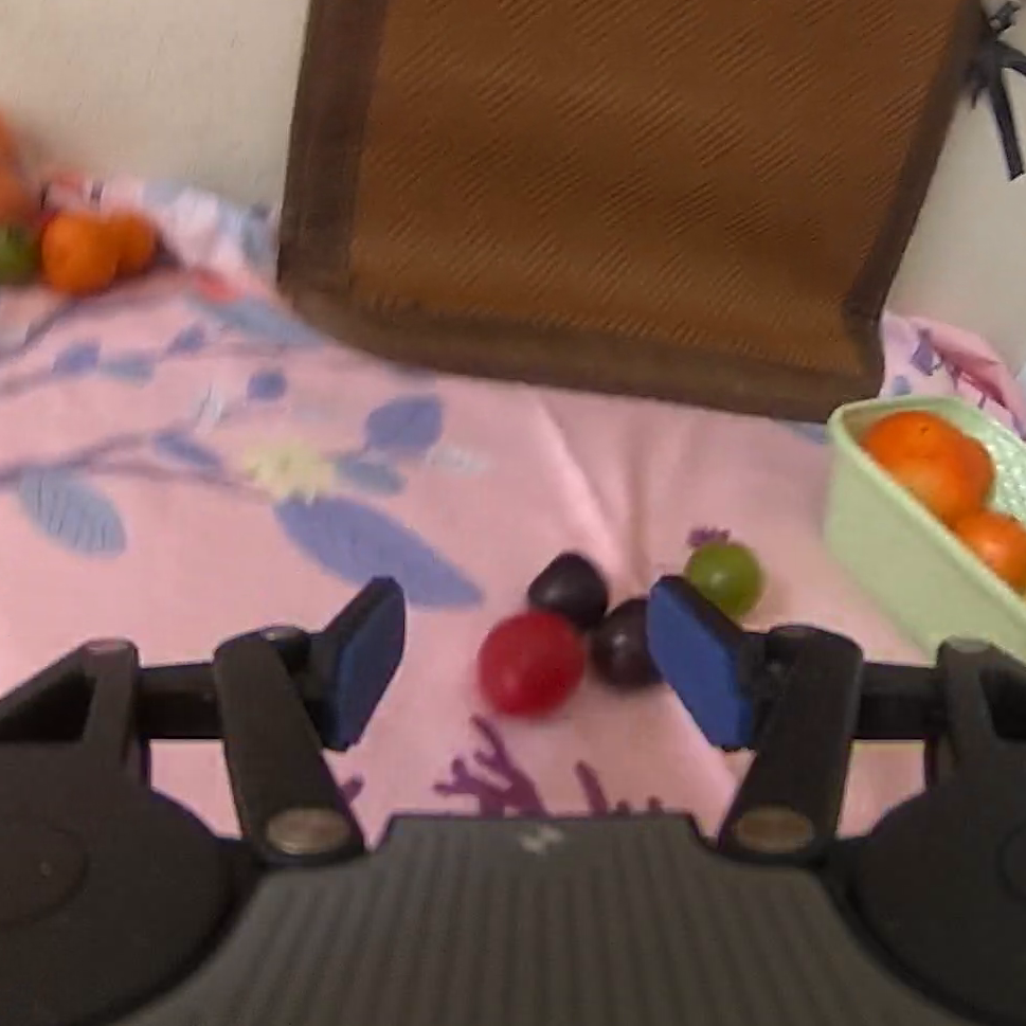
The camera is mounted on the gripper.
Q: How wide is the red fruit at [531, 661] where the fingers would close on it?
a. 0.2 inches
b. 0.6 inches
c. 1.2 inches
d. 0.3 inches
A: c.
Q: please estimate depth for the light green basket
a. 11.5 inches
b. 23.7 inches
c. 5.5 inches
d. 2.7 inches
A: a.
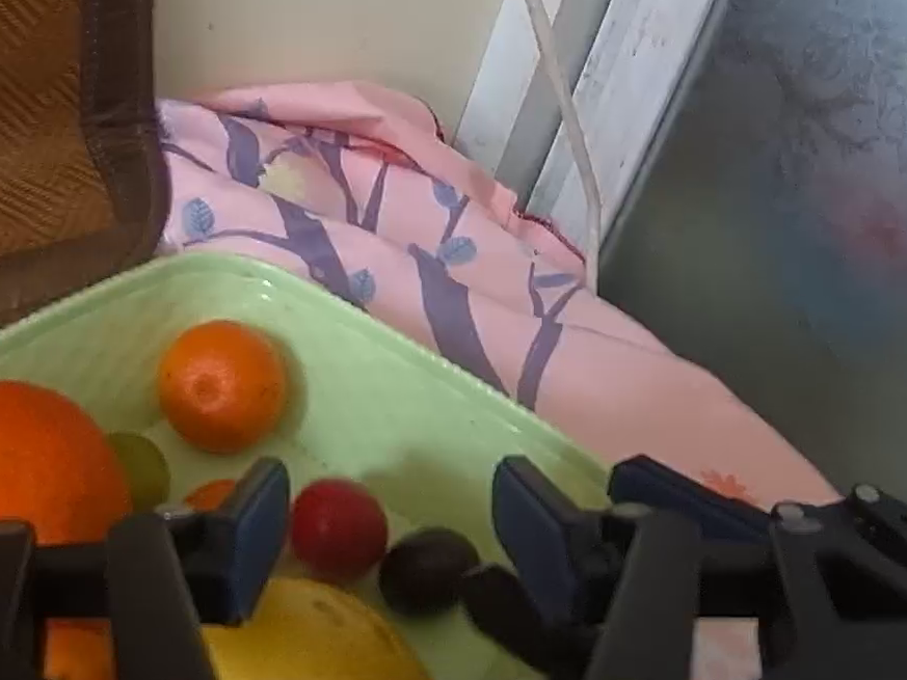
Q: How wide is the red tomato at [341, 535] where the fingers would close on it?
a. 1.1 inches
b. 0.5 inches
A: a.
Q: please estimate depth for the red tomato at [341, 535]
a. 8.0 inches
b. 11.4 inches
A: a.
